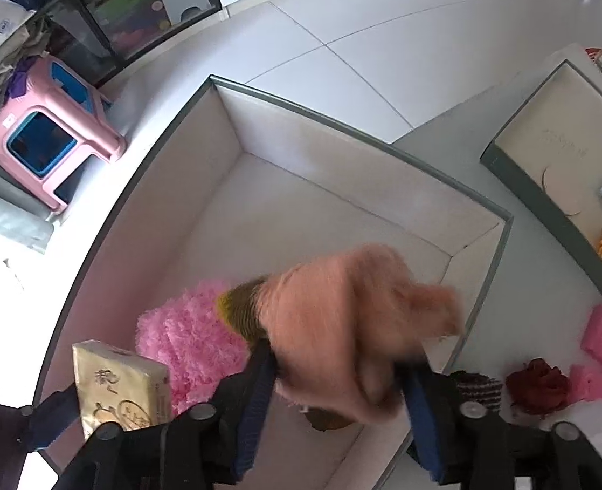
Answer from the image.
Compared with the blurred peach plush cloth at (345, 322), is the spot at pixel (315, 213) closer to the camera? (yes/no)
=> No
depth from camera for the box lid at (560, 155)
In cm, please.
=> About 25.2 centimeters
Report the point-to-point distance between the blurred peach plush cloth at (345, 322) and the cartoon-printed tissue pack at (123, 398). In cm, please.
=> About 11.0 centimeters
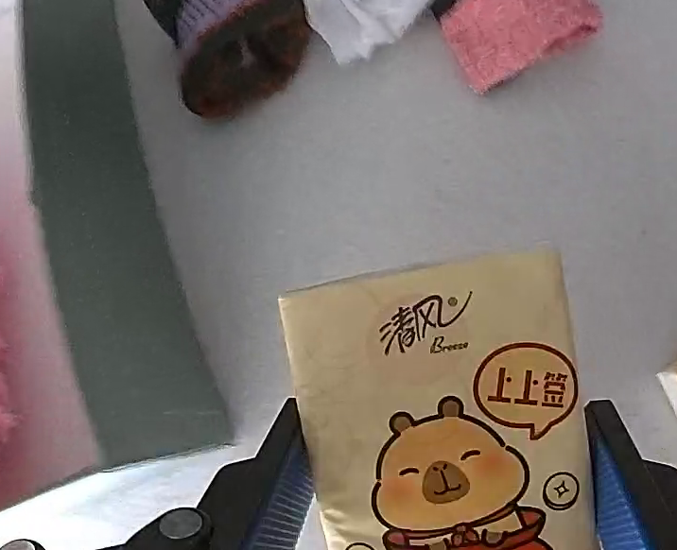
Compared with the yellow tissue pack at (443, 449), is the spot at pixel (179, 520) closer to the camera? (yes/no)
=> Yes
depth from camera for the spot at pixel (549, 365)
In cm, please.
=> About 10.1 centimeters
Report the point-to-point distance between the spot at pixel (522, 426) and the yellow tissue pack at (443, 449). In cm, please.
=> About 1.5 centimeters
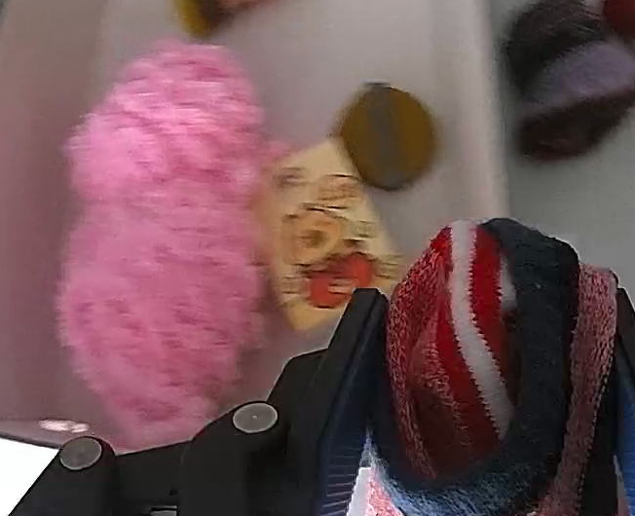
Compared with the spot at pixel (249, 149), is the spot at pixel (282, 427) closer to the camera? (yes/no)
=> Yes
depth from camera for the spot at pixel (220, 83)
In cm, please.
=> About 24.2 centimeters
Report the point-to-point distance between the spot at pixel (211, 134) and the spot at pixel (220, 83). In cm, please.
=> About 2.5 centimeters
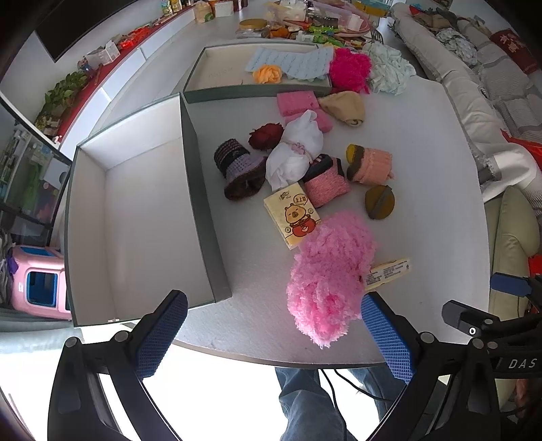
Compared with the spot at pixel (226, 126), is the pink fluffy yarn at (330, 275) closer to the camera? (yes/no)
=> Yes
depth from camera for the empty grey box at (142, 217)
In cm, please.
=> About 29.5 centimeters
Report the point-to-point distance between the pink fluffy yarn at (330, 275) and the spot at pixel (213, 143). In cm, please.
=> About 28.7 centimeters
